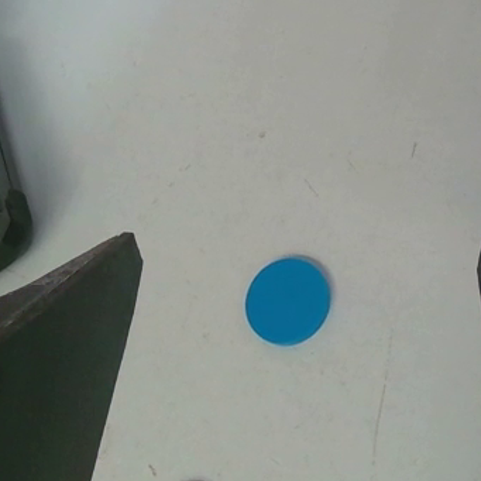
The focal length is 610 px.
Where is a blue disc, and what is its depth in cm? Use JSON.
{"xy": [289, 301], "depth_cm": 34.8}
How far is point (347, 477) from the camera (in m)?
0.298
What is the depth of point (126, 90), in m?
0.474
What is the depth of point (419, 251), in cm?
33.9
